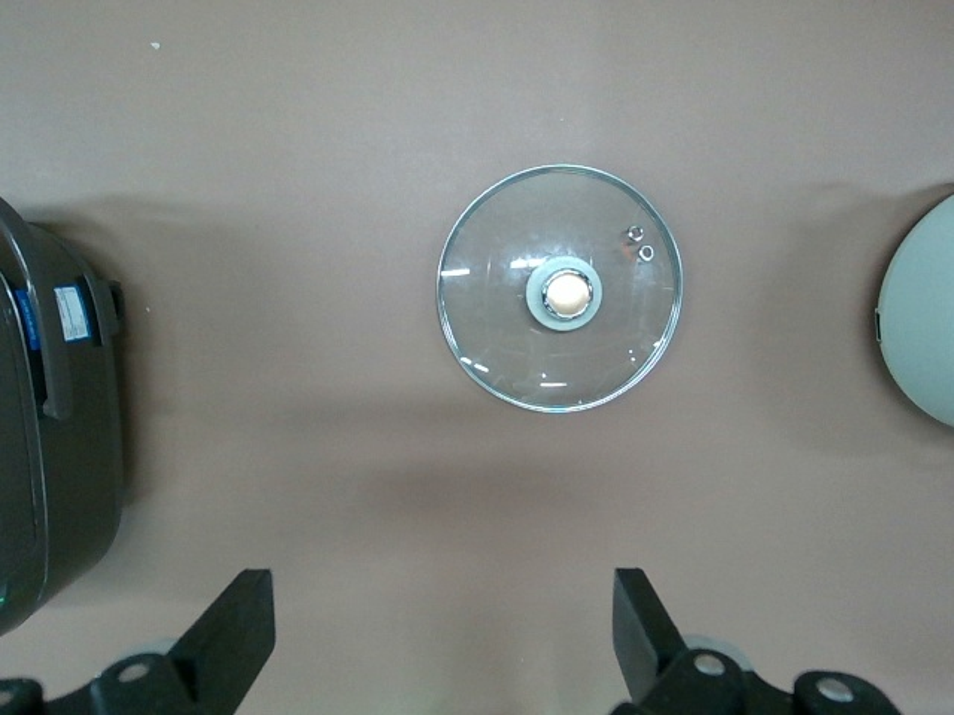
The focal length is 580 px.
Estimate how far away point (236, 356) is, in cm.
57.7
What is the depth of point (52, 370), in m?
0.43
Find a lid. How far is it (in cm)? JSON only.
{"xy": [561, 268], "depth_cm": 51.7}
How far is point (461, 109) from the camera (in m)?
0.54
